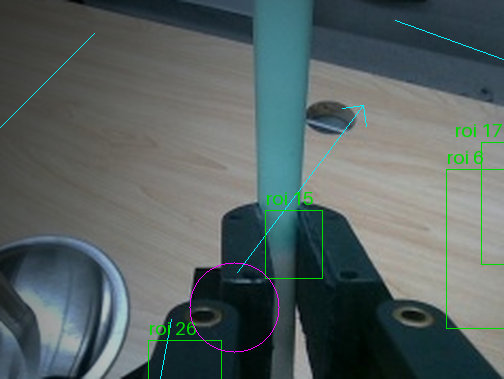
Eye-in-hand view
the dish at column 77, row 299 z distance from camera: 32.6 cm
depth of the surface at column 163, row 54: 53.2 cm
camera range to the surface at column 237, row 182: 40.3 cm
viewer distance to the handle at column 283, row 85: 8.4 cm
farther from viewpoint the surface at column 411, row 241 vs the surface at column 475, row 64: The surface at column 475, row 64
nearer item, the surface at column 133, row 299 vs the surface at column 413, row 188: The surface at column 133, row 299
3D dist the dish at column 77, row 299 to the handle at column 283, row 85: 29.2 cm
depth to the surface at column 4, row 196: 39.3 cm
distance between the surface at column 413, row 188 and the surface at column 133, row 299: 24.7 cm
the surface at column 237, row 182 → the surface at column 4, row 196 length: 20.1 cm
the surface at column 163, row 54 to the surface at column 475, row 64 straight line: 134.6 cm
